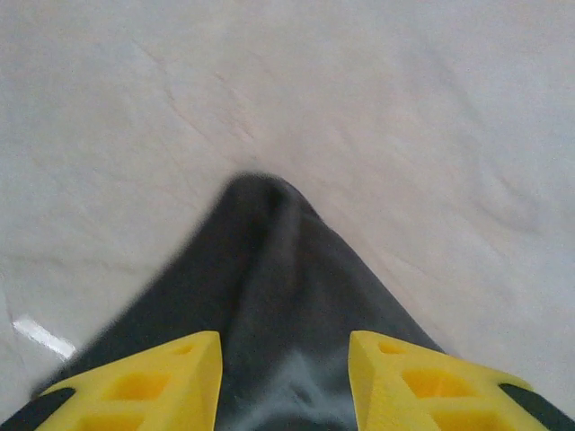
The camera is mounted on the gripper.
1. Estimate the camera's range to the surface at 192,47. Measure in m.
0.196m.
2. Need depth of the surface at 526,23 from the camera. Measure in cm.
24.4cm.
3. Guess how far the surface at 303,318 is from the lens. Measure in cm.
22.0cm.
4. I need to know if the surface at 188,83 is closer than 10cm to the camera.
No.
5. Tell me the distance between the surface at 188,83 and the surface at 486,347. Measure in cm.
27.7cm.
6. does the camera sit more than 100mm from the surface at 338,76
Yes.
